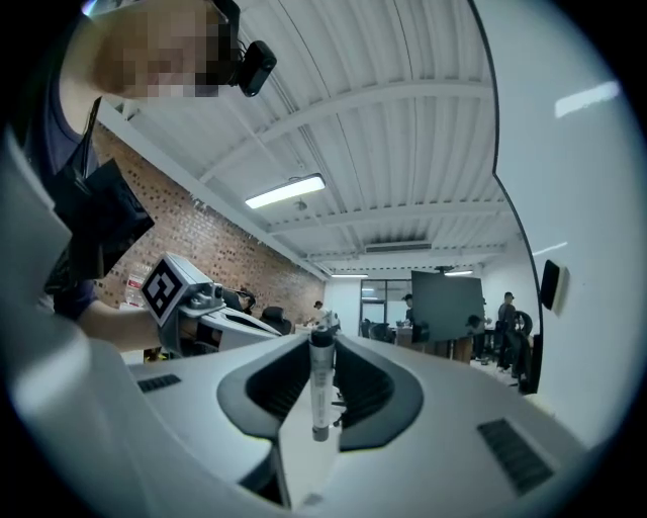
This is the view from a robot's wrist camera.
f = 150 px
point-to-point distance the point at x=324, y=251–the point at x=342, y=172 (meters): 2.6
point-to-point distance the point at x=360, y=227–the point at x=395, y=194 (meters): 1.1
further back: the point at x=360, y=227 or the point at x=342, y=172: point at x=360, y=227
